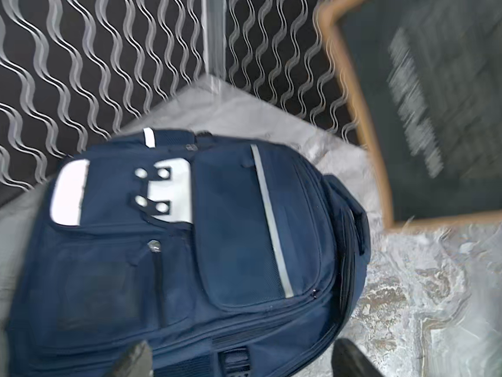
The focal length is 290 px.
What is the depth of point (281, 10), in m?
0.584
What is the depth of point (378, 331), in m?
0.381
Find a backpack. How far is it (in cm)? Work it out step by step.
Position in the image: (199, 247)
Edge pixels: (25, 263), (350, 314)
Size in the image = √((350 - 25)² + (314 - 263)²) = 329 px
Actual size ≈ 39.1 cm
Depth = focal length × actual size / size in the image = 290 × 39.1 / 329 = 34.5 cm
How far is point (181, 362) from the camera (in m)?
0.292
